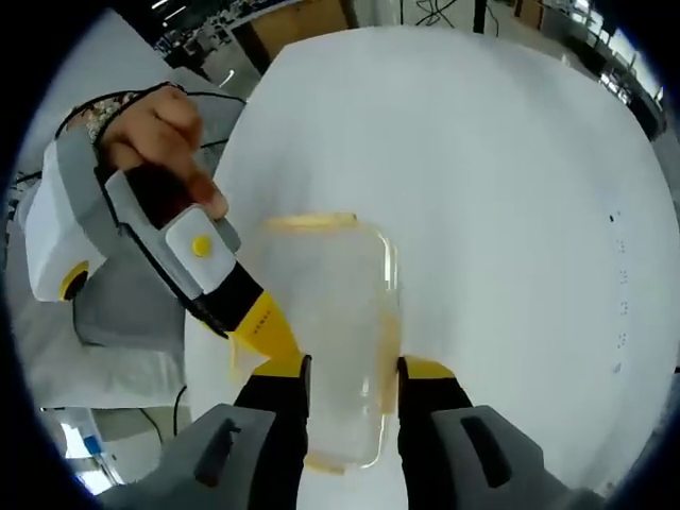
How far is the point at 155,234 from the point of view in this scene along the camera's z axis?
62 millimetres

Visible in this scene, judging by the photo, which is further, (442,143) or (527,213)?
(442,143)

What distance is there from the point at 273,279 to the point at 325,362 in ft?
0.324

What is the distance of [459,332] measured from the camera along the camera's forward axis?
0.175 metres

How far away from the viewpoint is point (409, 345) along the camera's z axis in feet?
0.600

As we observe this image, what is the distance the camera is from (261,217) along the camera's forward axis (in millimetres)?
245

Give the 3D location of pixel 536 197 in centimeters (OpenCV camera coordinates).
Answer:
(20.9, -6.8, 17.9)

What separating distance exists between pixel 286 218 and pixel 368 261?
10.2 cm

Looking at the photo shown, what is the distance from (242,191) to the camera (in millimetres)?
262

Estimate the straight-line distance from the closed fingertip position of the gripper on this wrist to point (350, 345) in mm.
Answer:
71

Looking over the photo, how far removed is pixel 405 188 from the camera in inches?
8.42

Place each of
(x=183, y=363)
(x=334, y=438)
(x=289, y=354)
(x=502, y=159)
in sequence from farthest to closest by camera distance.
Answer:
1. (x=183, y=363)
2. (x=502, y=159)
3. (x=334, y=438)
4. (x=289, y=354)

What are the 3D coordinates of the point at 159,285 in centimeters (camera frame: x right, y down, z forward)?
(-25.4, 3.6, 22.4)

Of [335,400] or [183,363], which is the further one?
[183,363]

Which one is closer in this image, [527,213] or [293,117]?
[527,213]

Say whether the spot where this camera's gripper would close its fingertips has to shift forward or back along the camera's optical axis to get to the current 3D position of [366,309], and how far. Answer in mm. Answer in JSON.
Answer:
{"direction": "forward", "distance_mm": 70}

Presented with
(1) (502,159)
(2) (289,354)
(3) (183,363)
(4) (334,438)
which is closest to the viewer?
(2) (289,354)

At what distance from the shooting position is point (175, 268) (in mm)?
68

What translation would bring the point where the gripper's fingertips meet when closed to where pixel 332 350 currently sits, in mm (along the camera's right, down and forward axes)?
(-26, 30, 69)

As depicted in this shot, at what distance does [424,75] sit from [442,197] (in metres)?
0.224

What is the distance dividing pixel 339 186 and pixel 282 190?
7.0cm

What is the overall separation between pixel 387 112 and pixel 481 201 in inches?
6.37

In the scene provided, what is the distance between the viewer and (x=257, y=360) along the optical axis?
0.209 metres

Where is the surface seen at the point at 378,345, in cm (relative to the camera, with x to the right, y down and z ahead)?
(2.7, 7.8, 18.8)

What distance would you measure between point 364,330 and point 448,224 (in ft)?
0.413

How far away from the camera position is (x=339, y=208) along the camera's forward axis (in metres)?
0.224

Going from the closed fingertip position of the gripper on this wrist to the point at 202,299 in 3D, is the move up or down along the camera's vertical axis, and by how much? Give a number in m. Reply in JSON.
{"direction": "up", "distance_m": 0.038}
